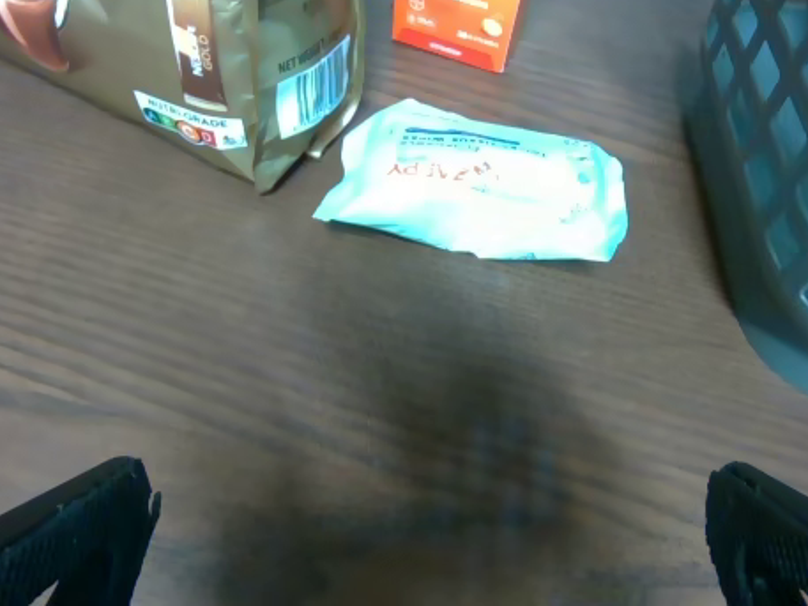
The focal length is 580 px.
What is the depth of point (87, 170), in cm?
25.3
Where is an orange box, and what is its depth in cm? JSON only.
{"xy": [457, 4], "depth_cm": 30.1}
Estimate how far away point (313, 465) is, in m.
0.19
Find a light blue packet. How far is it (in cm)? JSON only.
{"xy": [497, 191], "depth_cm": 23.4}
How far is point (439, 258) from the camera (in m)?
0.25
